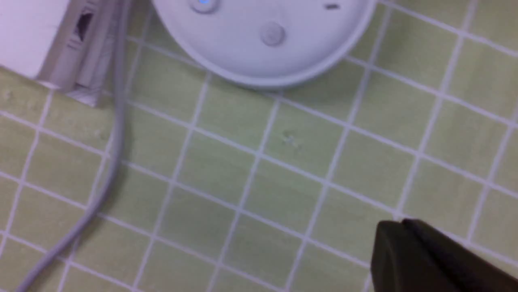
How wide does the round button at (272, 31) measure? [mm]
14 millimeters
